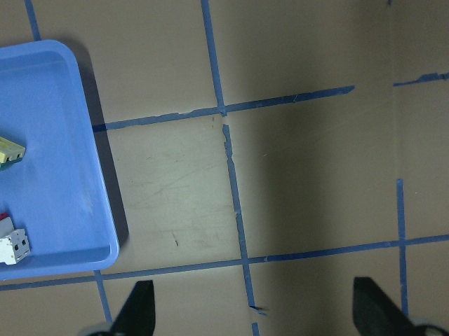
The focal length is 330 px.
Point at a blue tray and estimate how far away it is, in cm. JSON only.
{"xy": [53, 196], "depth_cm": 50.0}
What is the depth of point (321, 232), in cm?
49.4
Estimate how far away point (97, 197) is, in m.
0.496
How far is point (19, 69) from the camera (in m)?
0.459
